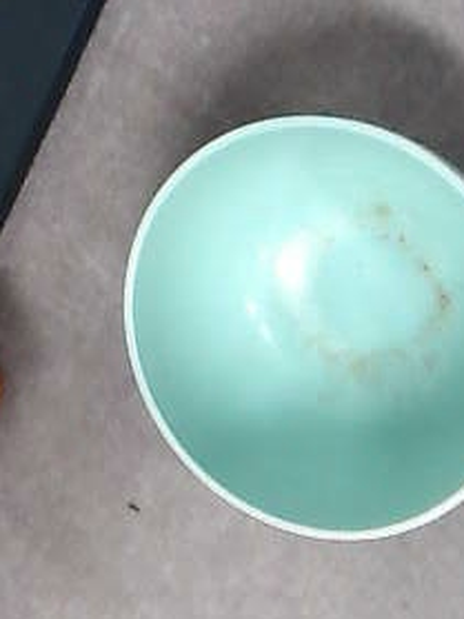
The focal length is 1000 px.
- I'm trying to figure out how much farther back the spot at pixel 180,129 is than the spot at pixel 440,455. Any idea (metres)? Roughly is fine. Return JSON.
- {"estimate_m": 0.05}
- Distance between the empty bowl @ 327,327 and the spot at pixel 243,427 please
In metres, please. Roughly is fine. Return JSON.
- {"estimate_m": 0.04}
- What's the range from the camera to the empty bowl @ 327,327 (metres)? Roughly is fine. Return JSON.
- {"estimate_m": 0.33}
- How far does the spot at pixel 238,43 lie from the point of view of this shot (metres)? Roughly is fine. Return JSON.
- {"estimate_m": 0.32}
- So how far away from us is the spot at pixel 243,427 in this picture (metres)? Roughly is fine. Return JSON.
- {"estimate_m": 0.32}
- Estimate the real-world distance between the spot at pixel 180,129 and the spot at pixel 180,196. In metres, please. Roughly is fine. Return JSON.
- {"estimate_m": 0.05}
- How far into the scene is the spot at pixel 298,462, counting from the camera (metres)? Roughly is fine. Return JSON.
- {"estimate_m": 0.31}
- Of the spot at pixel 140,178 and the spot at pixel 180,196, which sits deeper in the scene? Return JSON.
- {"estimate": "spot at pixel 140,178"}
